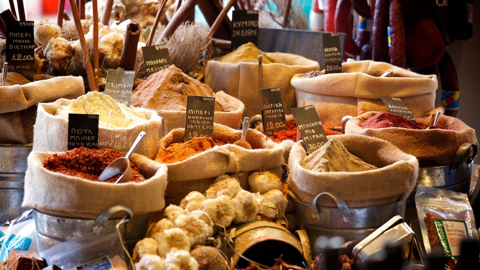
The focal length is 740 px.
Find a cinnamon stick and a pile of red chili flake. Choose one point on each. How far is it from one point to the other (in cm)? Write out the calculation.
Cinnamon stick: at (130, 46), depth ≈ 171.0 cm
Pile of red chili flake: at (88, 163), depth ≈ 125.2 cm
Offset across the image ≈ 25.4 cm
Depth offset = 171.0 − 125.2 = 45.8 cm
Straight-line distance = √(offset across the image² + depth offset²) = √(25.4² + 45.8²) = 52.4 cm
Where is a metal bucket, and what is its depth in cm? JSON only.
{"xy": [88, 228], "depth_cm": 118.9}
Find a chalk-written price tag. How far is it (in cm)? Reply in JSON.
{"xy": [20, 48], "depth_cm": 161.1}
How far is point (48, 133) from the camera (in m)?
1.372
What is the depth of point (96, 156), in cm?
126.1
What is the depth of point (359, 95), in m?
1.786
